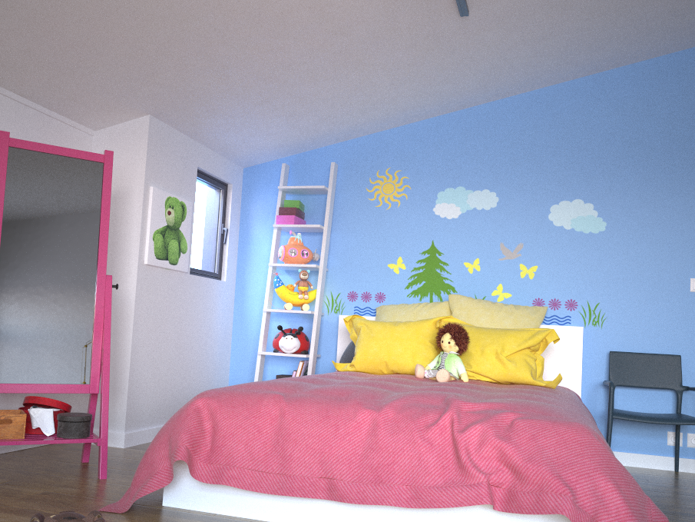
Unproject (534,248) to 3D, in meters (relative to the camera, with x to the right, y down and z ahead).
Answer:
(1.18, -0.08, 4.32)

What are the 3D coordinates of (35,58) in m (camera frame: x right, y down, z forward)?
(-1.40, -0.91, 3.07)

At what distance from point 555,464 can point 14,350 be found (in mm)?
2238

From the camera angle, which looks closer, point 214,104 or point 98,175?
point 98,175

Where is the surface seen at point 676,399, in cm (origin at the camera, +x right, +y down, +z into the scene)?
(189, 79, 390)

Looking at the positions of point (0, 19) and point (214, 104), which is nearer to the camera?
point (0, 19)

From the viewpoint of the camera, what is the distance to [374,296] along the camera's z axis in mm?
4580

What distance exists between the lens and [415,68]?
3.83 metres

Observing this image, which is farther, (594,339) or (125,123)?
(594,339)

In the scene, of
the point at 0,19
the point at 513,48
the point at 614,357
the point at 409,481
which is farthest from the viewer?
the point at 614,357

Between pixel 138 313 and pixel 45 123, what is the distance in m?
1.11

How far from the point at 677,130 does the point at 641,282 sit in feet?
3.10

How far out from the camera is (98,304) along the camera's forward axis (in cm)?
310

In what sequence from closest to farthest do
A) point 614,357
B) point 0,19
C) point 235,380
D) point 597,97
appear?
point 0,19 → point 614,357 → point 597,97 → point 235,380

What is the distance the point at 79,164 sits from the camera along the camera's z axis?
10.4 ft

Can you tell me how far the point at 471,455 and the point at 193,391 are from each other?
2594mm

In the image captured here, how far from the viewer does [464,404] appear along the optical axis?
2.37 m

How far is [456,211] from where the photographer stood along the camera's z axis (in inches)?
177

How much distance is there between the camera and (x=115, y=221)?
3.82 meters

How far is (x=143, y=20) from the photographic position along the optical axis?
2.92 m

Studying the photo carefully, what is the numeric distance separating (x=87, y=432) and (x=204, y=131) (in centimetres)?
201

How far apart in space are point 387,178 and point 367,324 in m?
1.17

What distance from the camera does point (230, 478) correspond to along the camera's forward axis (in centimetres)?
233
